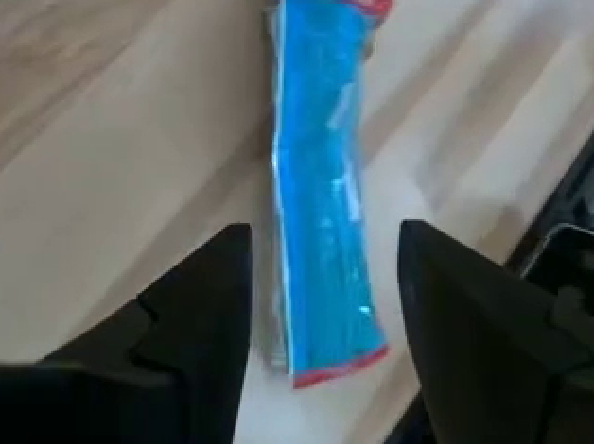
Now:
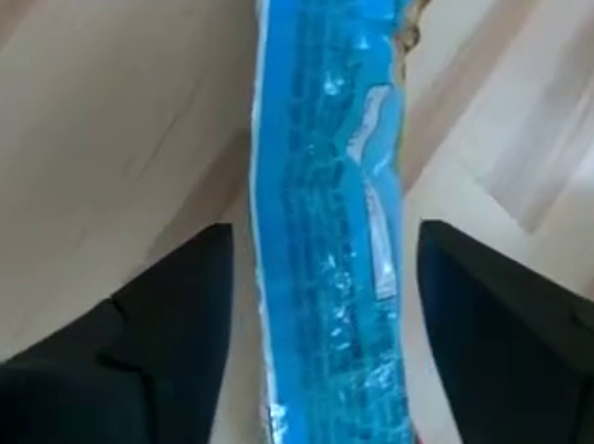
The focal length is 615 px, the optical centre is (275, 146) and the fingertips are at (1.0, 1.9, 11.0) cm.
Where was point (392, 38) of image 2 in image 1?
[358, 52]
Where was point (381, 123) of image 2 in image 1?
[351, 105]
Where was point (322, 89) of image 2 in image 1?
[317, 84]
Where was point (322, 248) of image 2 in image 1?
[317, 188]
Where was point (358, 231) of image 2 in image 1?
[337, 176]
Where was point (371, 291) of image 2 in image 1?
[347, 218]
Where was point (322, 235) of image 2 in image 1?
[316, 179]
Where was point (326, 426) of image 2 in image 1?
[319, 306]
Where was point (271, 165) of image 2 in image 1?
[288, 130]
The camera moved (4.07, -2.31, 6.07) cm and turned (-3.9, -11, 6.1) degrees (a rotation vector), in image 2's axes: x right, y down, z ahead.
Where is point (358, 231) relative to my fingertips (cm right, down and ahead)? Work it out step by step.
In image 1: (337, 176)
Lens distortion: small
With the camera's turn undone = (337, 176) rotated by (3.9, 11, -6.1) degrees = (461, 121)
Parallax in y = 121 − 231 = -110 px
Pixels from centre = 121 − 146 = -25 px
Depth = (focal length × move down − pixels from centre × move ahead) ÷ parallax = (615 × (-2.31) − (-25) × 6.07) ÷ (-110) = (-1420.65 − (-151.75)) ÷ (-110) = -1268.9 ÷ (-110) = 11.5 cm
Right of the camera = (x − centre x) × depth ÷ focal length = (358 − 275) × 11.5 ÷ 615 = 1.6 cm
Down from the camera = (y − centre y) × depth ÷ focal length = (231 − 146) × 11.5 ÷ 615 = 1.6 cm
Offset = (right, down, depth) − fingertips = (1.6, 1.6, 11.5) − (1.0, 1.9, 11.0) = (0.6, -0.3, 0.5) cm
Between the fingers? maybe
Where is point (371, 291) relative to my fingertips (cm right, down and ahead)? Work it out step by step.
In image 1: (347, 218)
Lens distortion: small
With the camera's turn undone = (347, 218) rotated by (3.9, 11, -6.1) degrees = (476, 163)
Parallax in y = 163 − 291 = -128 px
Pixels from centre = 163 − 146 = 17 px
Depth = (focal length × move down − pixels from centre × move ahead) ÷ parallax = (615 × (-2.31) − 17 × 6.07) ÷ (-128) = (-1420.65 − 103.19) ÷ (-128) = -1523.84 ÷ (-128) = 11.9 cm
Right of the camera = (x − centre x) × depth ÷ focal length = (371 − 275) × 11.9 ÷ 615 = 1.9 cm
Down from the camera = (y − centre y) × depth ÷ focal length = (291 − 146) × 11.9 ÷ 615 = 2.8 cm
Offset = (right, down, depth) − fingertips = (1.9, 2.8, 11.9) − (1.0, 1.9, 11.0) = (0.9, 0.9, 0.9) cm
Between the fingers? maybe
